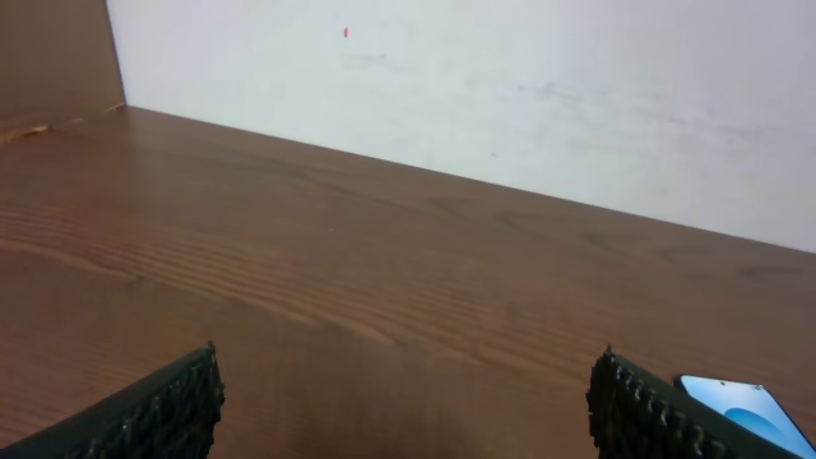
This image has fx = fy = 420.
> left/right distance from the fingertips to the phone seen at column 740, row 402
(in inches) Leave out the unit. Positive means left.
-10.0
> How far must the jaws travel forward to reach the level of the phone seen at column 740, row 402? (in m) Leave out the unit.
0.155
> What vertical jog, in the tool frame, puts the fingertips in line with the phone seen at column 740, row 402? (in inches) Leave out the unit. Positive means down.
7.3
